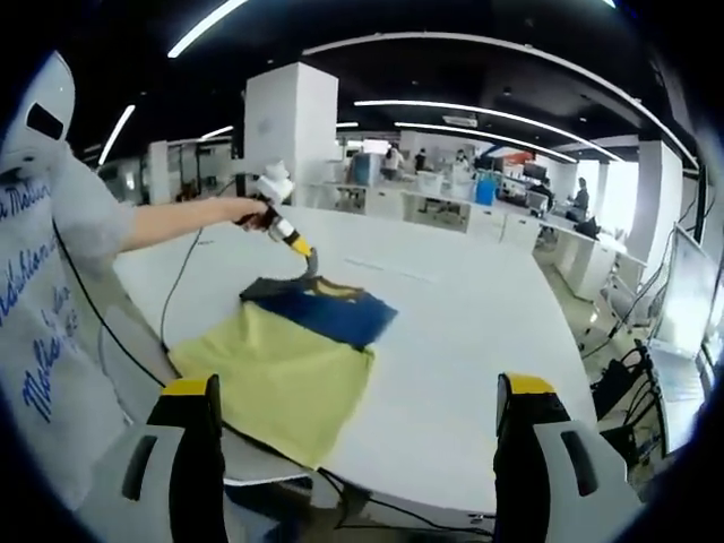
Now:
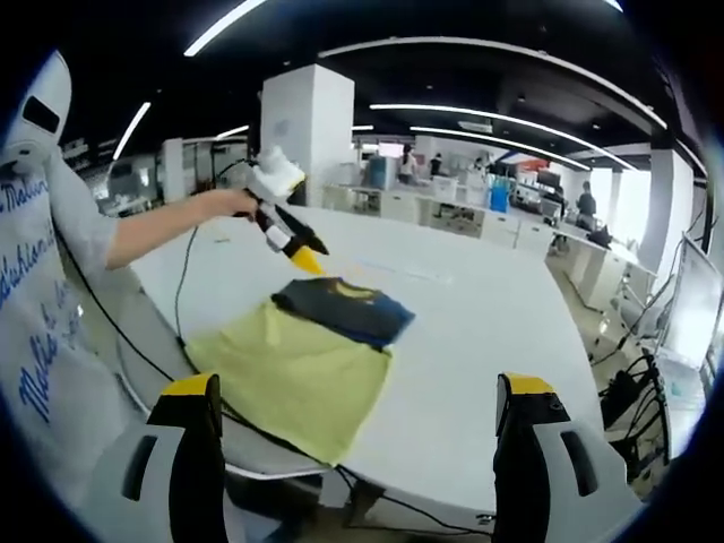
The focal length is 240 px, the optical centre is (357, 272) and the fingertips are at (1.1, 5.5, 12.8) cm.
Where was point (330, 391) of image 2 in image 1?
[312, 394]
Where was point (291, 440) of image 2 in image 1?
[273, 444]
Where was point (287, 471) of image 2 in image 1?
[269, 476]
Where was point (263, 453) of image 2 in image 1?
[243, 458]
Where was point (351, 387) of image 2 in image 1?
[332, 388]
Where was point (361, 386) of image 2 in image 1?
[342, 387]
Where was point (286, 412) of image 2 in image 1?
[268, 415]
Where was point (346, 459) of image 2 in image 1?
[328, 462]
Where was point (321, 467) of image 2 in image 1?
[304, 471]
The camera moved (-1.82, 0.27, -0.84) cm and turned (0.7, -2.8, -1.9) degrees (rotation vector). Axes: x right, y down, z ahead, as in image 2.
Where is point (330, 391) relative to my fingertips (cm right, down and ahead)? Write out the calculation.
In image 1: (312, 394)
Lens distortion: too large to triangulate
Depth by eye ≈ 34.2 cm
Right of the camera ≈ -4.1 cm
Down from the camera ≈ 18.7 cm
Offset = (right, down, depth) − fingertips = (-4.1, 18.7, 34.2) − (1.1, 5.5, 12.8) = (-5.2, 13.2, 21.4) cm
Between the fingers? no
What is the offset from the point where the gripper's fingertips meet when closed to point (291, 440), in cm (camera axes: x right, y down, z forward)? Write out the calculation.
In image 1: (273, 444)
Lens distortion: too large to triangulate
Depth by eye ≈ 25.1 cm
Right of the camera ≈ -8.7 cm
Down from the camera ≈ 22.1 cm
Offset = (right, down, depth) − fingertips = (-8.7, 22.1, 25.1) − (1.1, 5.5, 12.8) = (-9.8, 16.6, 12.3) cm
Between the fingers? no
